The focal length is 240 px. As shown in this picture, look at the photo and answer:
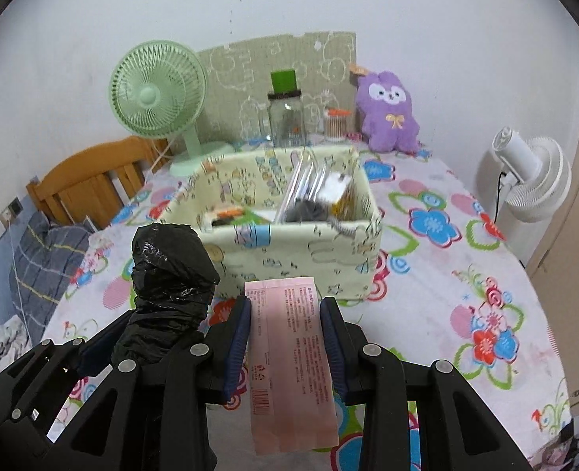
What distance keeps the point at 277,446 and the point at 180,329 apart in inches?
2.99

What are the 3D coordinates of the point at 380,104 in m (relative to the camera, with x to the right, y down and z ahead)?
(0.200, -0.288, 0.453)

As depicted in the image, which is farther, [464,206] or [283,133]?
[283,133]

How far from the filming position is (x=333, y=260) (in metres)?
0.189

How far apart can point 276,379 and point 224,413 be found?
0.352ft

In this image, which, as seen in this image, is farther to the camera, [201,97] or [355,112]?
[355,112]

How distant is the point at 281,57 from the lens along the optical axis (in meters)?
0.488

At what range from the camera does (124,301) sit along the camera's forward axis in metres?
0.257

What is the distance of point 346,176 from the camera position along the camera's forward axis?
0.817 feet

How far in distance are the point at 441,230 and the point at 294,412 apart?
0.298 metres

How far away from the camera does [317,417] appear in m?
0.089

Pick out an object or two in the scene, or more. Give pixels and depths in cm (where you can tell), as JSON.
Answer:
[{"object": "white fan", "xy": [532, 181]}, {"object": "yellow cartoon-print bin", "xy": [307, 256], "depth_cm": 18.9}, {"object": "pink flat packet", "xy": [287, 366], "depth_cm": 10.4}, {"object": "green fan", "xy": [157, 94], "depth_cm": 34.4}, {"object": "purple plush", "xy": [390, 110], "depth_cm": 44.8}, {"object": "small orange-lid container", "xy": [336, 122], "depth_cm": 51.4}]

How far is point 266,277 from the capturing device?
0.211 meters

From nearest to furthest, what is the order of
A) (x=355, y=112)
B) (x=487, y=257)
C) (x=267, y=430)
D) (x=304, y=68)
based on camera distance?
(x=267, y=430) < (x=487, y=257) < (x=304, y=68) < (x=355, y=112)

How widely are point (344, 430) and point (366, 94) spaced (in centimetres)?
58.9

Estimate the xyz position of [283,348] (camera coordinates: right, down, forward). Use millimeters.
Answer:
(-3, 54, 109)

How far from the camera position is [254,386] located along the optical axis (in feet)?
0.328

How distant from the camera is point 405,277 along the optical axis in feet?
0.789
